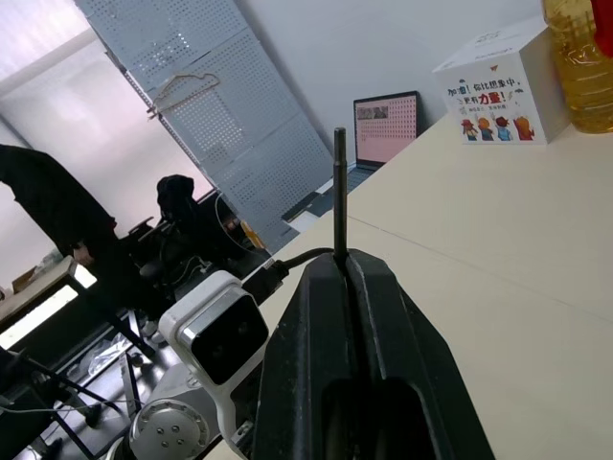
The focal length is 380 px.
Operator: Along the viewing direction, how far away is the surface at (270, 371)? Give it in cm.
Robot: Looks like 6.4 cm.
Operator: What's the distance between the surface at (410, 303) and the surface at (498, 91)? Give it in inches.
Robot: About 21.8 in apart.
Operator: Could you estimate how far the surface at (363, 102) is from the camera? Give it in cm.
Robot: 107.1 cm, roughly.
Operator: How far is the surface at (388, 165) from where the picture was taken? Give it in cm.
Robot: Close to 75.4 cm.
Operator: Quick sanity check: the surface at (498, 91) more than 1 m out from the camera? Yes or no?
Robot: no
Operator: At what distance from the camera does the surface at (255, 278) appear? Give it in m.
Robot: I'd say 0.221 m.
